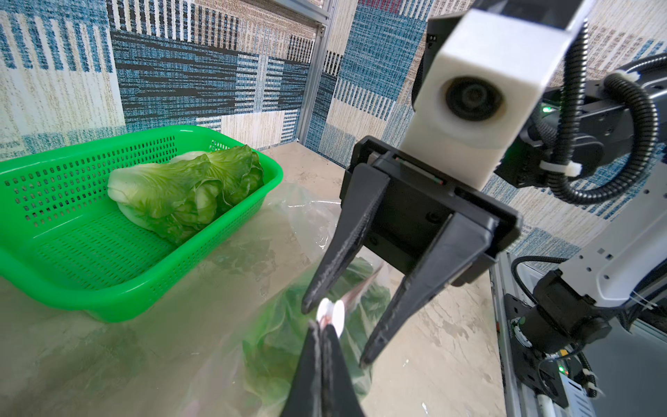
The distance from the camera to the point at (309, 364) is 7.2 centimetres.
The distance between the lens and the point at (492, 351) is 39.6 centimetres.
In terms of distance to the camera, between the point at (222, 23) and the point at (499, 349) the larger belongs to the point at (222, 23).
In camera coordinates, the point at (146, 238) has a depth of 36.1 centimetres.
The point at (497, 116) sits 7.9 centimetres from the camera.
The z-distance from the camera to the point at (57, 391) is 21.8 centimetres.
